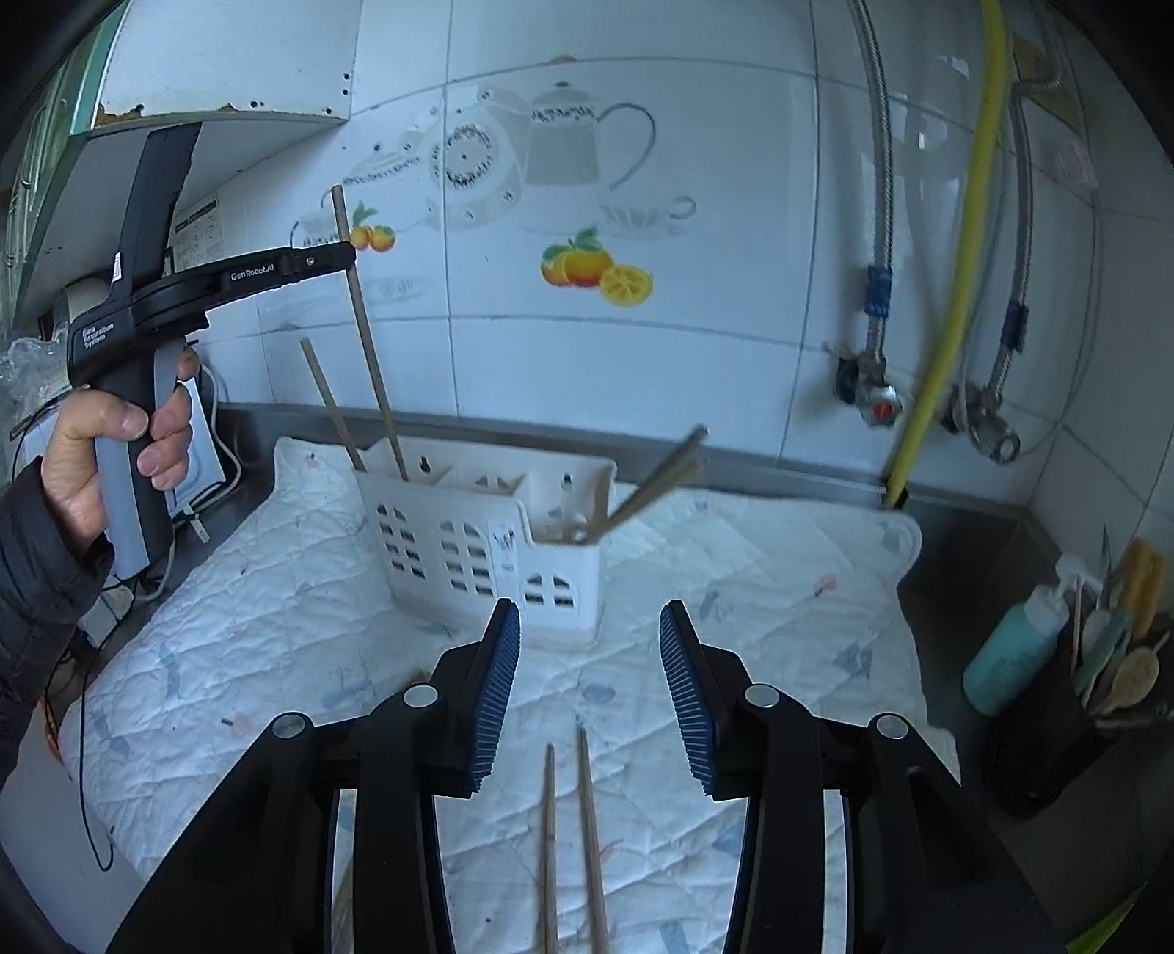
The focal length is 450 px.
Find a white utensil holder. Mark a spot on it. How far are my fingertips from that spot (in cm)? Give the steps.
Where the fingertips would meet: at (588, 624), depth ≈ 12.9 cm
White utensil holder: at (483, 521), depth ≈ 29.5 cm
Forward = object depth - fingertip depth = 29.5 - 12.9 = 16.6 cm
Right of the fingertips ≈ -6.9 cm
Down from the fingertips ≈ -2.2 cm
Total distance = √(forward² + right² + down²) = √(16.6² + (-6.9)² + (-2.2)²) = 18.1 cm
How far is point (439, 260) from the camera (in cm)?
37.9
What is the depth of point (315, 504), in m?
0.514
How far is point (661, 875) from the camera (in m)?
0.197
